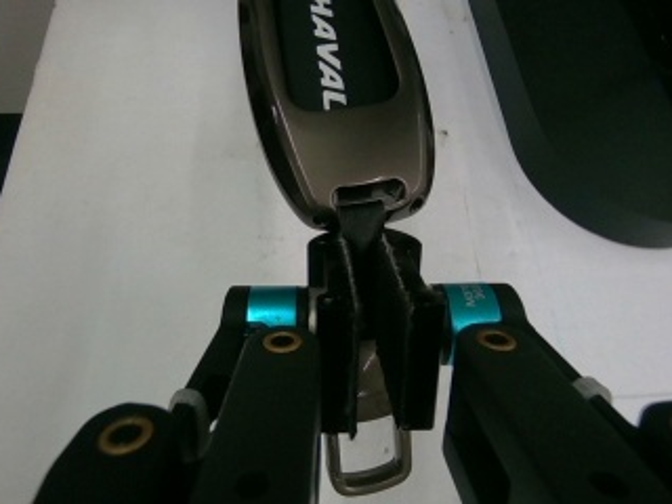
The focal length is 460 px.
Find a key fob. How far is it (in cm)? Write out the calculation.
Pixel: (332, 70)
Endpoints: (254, 118), (425, 96)
Span in the image = sqrt((425 - 254)^2 + (118 - 96)^2) = 172 px
True span: about 3.5 cm
Depth = focal length * true span / span in the image = 460 * 3.5 / 172 = 9.4 cm
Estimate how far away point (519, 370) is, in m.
0.064
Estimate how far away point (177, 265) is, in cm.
23.8
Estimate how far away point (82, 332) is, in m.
0.218
